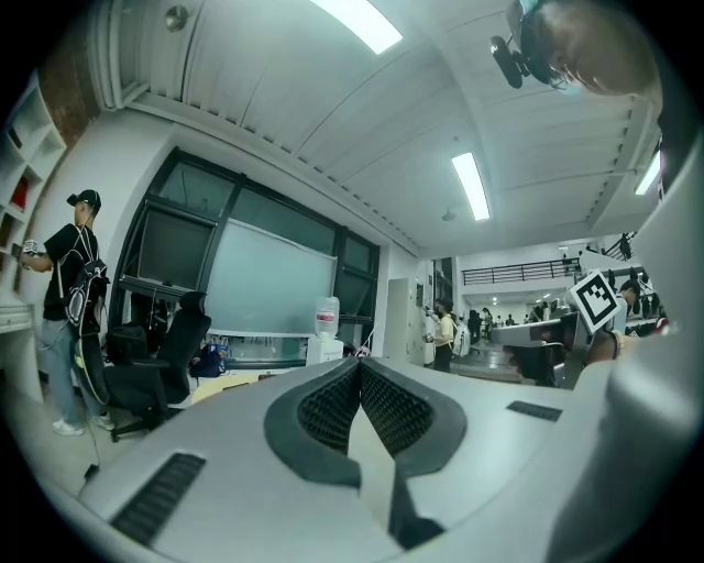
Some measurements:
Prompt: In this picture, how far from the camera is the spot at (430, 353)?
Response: Approximately 3.09m.

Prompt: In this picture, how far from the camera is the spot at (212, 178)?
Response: Approximately 1.40m.

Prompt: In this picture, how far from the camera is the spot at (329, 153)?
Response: Approximately 1.62m.

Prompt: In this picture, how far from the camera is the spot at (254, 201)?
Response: Approximately 1.79m.

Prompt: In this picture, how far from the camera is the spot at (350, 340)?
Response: Approximately 2.99m.

